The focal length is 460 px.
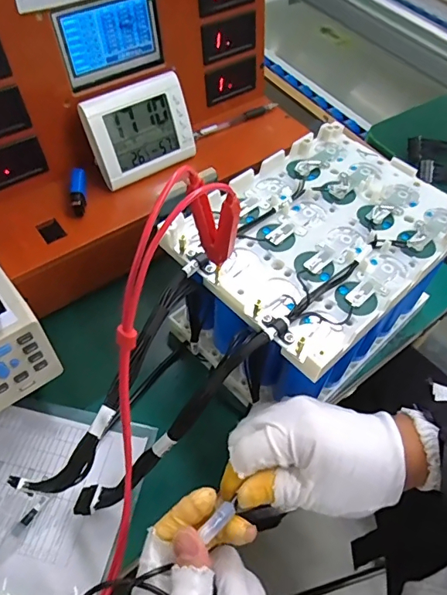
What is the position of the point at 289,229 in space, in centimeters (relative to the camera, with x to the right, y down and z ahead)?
(5.7, -5.8, 39.2)

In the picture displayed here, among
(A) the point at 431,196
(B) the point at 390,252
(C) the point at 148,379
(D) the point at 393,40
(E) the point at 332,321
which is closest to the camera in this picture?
(E) the point at 332,321

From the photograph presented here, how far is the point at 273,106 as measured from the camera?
0.598 m

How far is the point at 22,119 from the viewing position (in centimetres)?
45.1

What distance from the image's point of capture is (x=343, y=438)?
29.1 centimetres

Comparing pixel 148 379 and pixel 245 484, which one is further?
pixel 148 379

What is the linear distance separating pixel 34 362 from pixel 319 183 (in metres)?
0.300

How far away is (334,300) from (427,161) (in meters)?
0.355

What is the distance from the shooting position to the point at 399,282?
367mm

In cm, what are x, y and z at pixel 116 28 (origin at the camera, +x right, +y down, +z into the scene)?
(-10.7, -26.9, 45.8)

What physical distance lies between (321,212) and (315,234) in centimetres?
2.9

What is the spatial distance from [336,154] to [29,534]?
44.7cm

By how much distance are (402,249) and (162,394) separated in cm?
26.7

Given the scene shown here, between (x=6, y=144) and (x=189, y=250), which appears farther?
(x=6, y=144)

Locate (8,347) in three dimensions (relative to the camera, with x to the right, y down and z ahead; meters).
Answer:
(-0.166, 0.039, 0.356)

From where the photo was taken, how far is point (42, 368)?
15.50 inches

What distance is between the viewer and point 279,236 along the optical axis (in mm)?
388

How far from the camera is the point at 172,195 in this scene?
1.610 ft

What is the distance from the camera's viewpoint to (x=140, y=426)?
0.445 meters

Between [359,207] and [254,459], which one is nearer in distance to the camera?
[254,459]

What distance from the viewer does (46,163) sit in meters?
0.485

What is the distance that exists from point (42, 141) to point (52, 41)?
93 millimetres

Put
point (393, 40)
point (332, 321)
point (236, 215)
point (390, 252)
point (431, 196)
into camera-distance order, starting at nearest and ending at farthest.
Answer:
point (236, 215)
point (332, 321)
point (390, 252)
point (431, 196)
point (393, 40)
